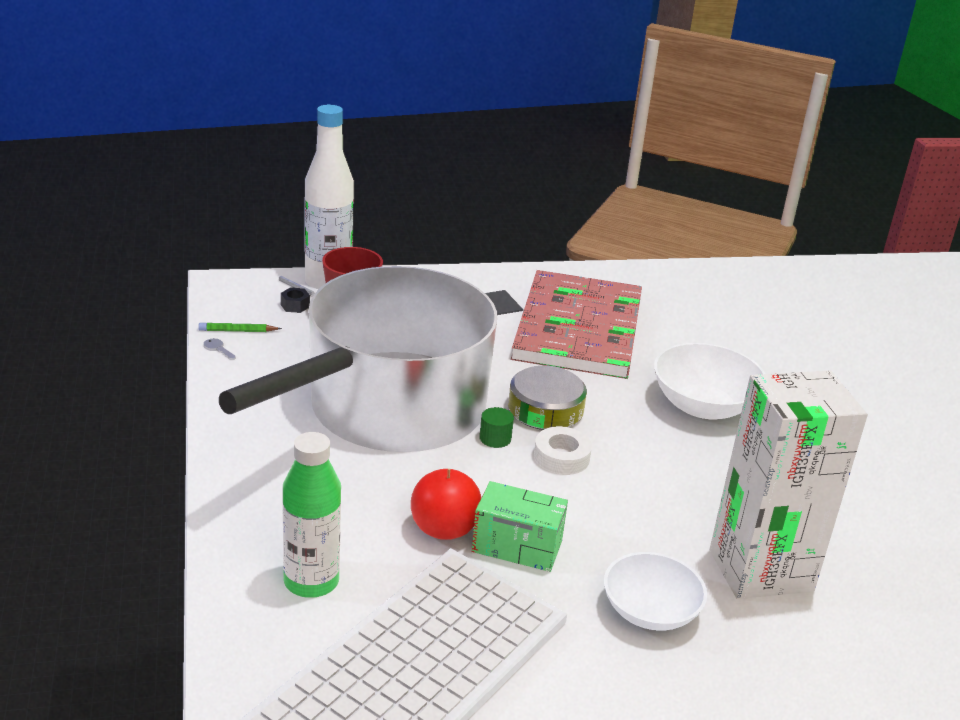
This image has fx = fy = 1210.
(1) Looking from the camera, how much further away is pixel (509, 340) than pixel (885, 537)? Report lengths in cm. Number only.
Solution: 26.6
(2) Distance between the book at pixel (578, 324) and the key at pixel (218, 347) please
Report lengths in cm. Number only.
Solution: 43.3
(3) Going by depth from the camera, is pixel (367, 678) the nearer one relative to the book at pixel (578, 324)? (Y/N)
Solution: Y
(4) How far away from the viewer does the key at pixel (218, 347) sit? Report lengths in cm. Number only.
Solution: 139.8
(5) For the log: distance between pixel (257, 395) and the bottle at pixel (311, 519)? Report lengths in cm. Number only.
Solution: 13.9
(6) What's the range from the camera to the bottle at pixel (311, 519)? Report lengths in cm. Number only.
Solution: 102.0
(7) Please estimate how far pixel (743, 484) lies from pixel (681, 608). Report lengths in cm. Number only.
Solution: 12.5
